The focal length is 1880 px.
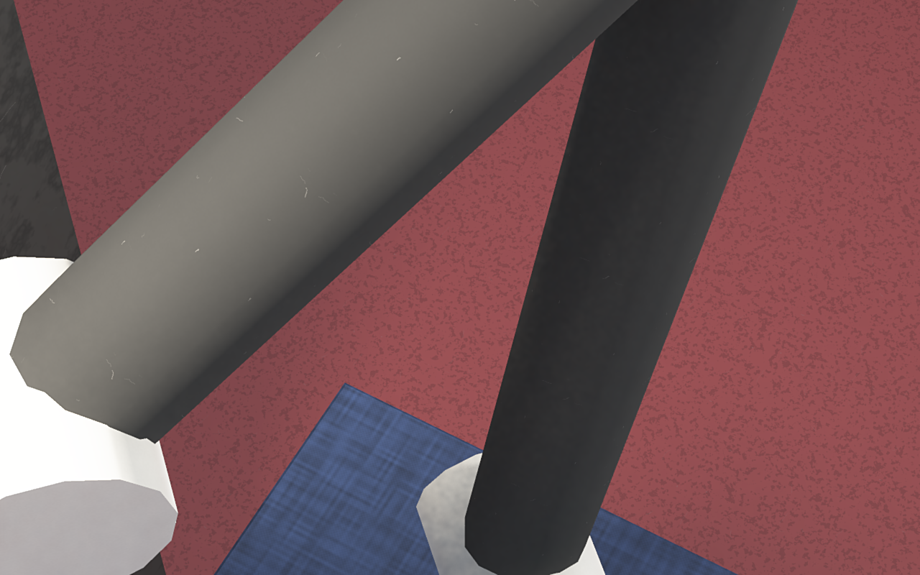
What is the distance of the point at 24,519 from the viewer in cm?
54.7

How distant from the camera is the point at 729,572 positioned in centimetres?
105.6

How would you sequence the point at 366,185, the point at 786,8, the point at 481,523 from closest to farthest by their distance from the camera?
the point at 366,185 → the point at 786,8 → the point at 481,523

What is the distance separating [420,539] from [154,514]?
0.51 metres

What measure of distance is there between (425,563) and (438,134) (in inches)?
22.36

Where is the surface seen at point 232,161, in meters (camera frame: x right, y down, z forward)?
(-0.064, -0.036, 0.533)

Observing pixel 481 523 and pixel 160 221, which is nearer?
pixel 160 221

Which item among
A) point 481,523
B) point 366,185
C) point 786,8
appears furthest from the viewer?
point 481,523

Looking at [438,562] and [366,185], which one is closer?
[366,185]

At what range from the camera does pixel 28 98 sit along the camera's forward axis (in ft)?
3.47

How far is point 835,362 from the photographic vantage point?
220.9cm

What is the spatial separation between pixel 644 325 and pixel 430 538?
0.24m

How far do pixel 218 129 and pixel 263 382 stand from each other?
1.65 metres

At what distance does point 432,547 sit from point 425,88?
16.67 inches

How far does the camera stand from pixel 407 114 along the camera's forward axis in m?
0.52

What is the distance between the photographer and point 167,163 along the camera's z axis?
235.7cm

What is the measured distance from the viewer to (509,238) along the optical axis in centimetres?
230.1

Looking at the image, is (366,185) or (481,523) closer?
(366,185)

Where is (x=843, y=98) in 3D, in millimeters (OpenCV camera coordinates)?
(496, -245, 2433)

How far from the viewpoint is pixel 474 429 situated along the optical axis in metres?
2.15

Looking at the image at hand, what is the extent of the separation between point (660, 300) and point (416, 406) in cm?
149.4

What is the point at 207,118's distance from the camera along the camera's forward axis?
94.40 inches

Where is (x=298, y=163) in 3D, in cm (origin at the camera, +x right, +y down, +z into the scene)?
(-4.5, -3.5, 52.5)
